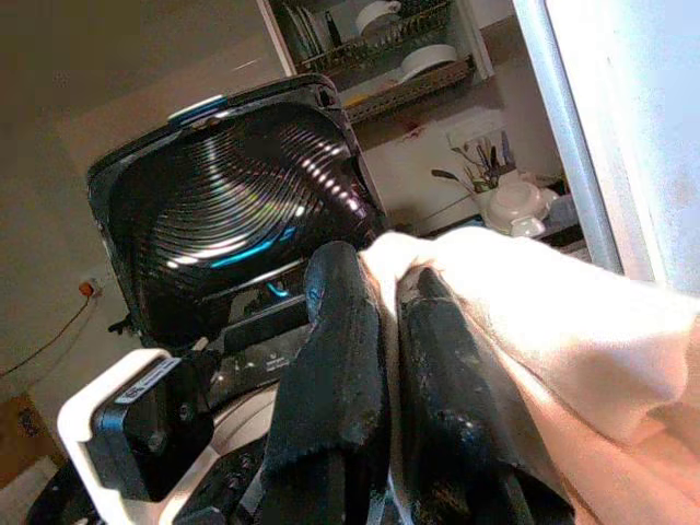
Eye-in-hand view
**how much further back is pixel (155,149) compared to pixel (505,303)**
about 63.9 centimeters

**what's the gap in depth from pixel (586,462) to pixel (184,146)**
about 65.1 centimeters

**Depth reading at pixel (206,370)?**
about 18.0 centimeters

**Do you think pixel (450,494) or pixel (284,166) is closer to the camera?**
pixel (450,494)

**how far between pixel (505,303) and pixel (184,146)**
about 73.1 centimeters

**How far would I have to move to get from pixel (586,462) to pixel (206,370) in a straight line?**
about 14.6 centimeters

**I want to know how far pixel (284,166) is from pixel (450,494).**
about 69.7 centimeters

